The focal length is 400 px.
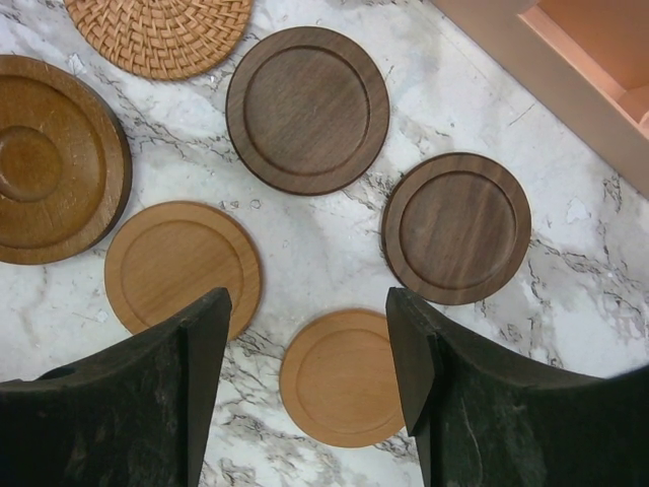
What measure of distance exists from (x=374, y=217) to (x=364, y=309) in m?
0.056

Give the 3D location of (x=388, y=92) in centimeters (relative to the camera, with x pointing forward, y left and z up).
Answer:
(22.5, -3.5, 8.6)

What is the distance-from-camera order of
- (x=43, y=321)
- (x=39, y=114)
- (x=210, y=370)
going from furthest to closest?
(x=43, y=321) > (x=39, y=114) > (x=210, y=370)

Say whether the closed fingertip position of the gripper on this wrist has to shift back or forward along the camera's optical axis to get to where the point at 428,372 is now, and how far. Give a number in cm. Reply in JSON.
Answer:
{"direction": "back", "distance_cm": 5.3}

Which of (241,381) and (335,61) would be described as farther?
(241,381)

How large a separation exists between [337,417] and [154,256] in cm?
14.8

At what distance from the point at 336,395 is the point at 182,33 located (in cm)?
22.4

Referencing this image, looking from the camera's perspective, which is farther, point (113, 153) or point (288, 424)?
point (288, 424)

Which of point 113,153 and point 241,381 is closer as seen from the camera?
point 113,153

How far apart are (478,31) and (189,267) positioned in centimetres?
20.5

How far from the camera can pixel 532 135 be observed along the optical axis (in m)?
0.233

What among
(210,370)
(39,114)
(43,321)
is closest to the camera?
(210,370)

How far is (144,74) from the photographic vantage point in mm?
212

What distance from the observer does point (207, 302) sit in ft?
0.405

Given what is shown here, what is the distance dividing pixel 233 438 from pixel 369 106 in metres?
0.219

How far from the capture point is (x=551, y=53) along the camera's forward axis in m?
0.190

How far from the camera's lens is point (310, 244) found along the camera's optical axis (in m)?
0.236

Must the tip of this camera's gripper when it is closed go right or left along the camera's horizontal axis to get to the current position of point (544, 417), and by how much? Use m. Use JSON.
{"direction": "right", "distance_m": 0.035}

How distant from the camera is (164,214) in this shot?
22.1 centimetres

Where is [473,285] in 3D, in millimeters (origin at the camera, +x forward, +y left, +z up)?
(239, -88, -24)

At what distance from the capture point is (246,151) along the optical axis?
0.717 feet

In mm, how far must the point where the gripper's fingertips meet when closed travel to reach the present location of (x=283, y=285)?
92

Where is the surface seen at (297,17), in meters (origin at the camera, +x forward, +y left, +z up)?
(0.216, 0.016, 0.124)

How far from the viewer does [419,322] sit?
0.105m

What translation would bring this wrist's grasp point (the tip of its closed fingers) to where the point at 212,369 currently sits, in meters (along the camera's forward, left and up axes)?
(-0.025, 0.029, -0.021)

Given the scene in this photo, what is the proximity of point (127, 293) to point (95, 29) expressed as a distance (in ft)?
0.468

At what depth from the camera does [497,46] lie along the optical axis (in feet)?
0.696
